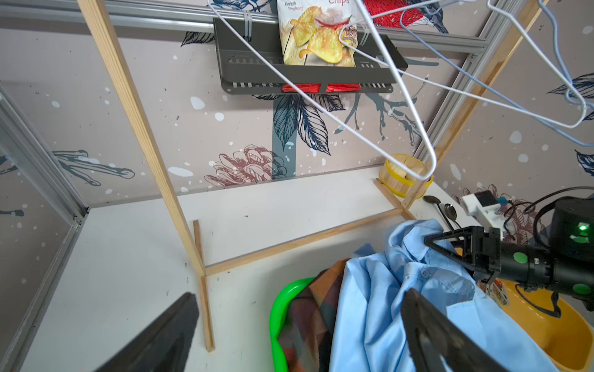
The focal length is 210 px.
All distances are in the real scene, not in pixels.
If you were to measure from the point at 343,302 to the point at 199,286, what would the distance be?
1.027ft

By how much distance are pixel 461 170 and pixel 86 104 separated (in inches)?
44.77

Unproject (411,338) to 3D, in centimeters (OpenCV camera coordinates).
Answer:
(4.9, 6.2, 8.8)

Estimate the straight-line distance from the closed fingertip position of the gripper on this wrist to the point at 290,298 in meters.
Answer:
0.31

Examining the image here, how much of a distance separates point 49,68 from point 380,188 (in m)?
0.88

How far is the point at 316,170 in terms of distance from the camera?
2.634 ft

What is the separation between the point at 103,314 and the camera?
39.3 cm

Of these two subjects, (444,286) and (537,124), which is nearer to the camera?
(444,286)

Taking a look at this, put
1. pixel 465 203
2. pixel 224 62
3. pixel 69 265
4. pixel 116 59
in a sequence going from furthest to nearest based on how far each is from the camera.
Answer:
pixel 69 265, pixel 465 203, pixel 224 62, pixel 116 59

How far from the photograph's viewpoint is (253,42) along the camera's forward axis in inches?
17.01

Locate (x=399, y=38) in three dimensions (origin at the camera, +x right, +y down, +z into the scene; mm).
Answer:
(267, -343, 535)

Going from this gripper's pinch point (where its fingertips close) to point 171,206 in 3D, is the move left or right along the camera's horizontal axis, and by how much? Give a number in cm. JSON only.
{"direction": "left", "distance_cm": 18.4}

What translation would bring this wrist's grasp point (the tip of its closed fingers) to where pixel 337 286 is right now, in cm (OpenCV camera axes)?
(6.8, 10.7, 24.0)

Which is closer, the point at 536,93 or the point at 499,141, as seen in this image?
the point at 536,93

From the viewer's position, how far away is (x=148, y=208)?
57.5cm

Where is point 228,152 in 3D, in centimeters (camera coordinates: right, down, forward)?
(-20.6, -8.4, 64.4)

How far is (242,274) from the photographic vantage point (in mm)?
476

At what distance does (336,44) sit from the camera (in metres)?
0.40

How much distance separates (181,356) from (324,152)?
72.6cm

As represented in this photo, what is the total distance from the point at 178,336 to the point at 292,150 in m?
0.66

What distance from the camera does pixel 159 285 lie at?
1.442 ft

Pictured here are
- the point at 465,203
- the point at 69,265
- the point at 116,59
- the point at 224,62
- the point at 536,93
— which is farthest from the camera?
the point at 536,93

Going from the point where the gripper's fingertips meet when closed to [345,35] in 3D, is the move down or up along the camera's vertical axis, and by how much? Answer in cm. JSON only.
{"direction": "up", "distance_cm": 32.0}

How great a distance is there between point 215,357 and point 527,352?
488 millimetres

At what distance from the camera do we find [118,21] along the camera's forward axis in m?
0.35

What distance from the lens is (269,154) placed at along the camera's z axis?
27.47 inches

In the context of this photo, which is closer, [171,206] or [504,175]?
[171,206]
